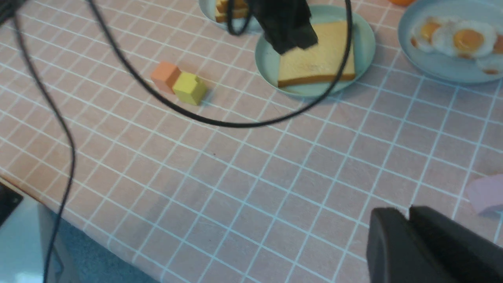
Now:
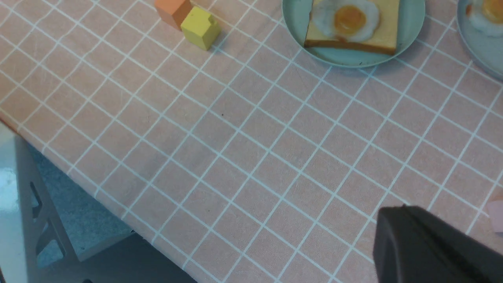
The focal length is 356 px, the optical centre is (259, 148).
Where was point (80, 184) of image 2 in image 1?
[95, 236]
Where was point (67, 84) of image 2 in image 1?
[81, 153]
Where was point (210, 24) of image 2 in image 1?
[196, 83]
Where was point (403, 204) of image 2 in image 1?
[387, 204]
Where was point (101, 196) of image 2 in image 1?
[113, 244]
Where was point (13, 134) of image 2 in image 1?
[36, 202]
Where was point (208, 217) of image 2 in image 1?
[209, 247]
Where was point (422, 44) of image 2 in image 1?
[378, 67]
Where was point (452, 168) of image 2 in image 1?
[426, 164]
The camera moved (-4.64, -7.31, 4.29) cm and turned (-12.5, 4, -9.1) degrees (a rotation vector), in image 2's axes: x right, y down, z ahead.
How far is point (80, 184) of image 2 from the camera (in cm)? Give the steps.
In image 1: (95, 236)
Lens distortion: small
With the camera's turn undone = (95, 236) rotated by (12.5, -4, 9.1) degrees = (62, 129)
Shift in y = 129 − 184 = -55 px
Pixels from centre = 129 − 148 = -19 px
Depth = (focal length × move down − pixels from centre × move ahead) ÷ shift = (356 × (-7.31) − (-19) × 4.29) ÷ (-55) = (-2602.36 − (-81.51)) ÷ (-55) = -2520.85 ÷ (-55) = 45.8 cm
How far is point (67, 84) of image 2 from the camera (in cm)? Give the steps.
In image 1: (81, 153)
Lens distortion: small
With the camera's turn undone = (81, 153) rotated by (12.5, -4, 9.1) degrees = (51, 41)
Shift in y = 41 − 84 = -43 px
Pixels from centre = 41 − 148 = -107 px
Depth = (focal length × move down − pixels from centre × move ahead) ÷ shift = (356 × (-7.31) − (-107) × 4.29) ÷ (-43) = (-2602.36 − (-459.03)) ÷ (-43) = -2143.33 ÷ (-43) = 49.8 cm
